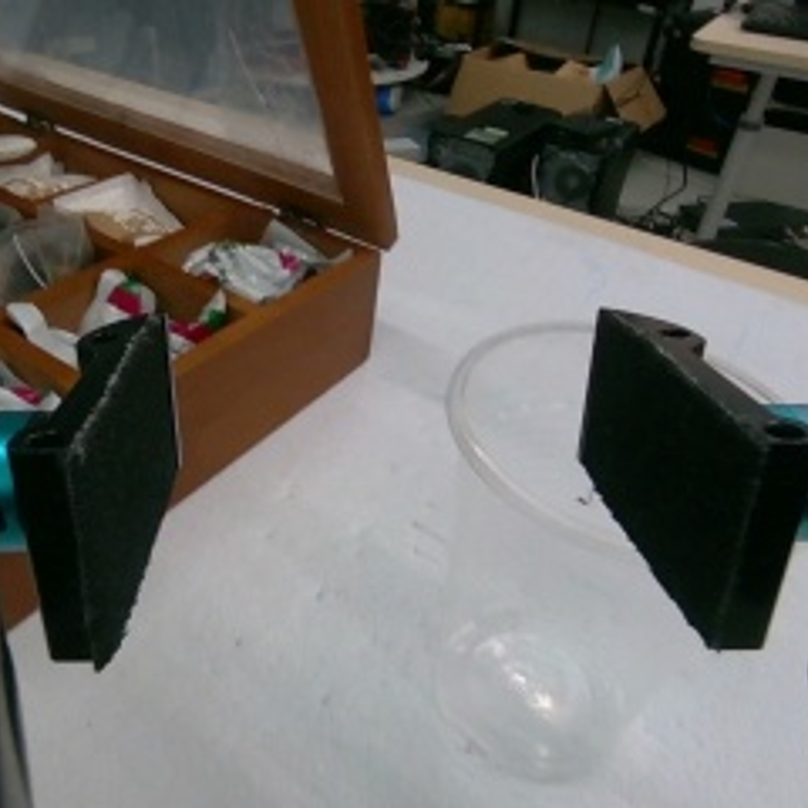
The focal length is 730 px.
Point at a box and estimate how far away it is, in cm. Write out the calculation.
Location: (530, 75)
Edges: (459, 75), (653, 92)
Span in pixels = √((653 − 459)² + (92 − 75)²) = 195 px
True span ≈ 64.4 cm
Distance from the camera = focal length × true span / span in pixels = 730 × 64.4 / 195 = 241.1 cm
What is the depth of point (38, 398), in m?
0.209
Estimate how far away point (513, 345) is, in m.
0.165
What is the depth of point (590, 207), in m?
1.691
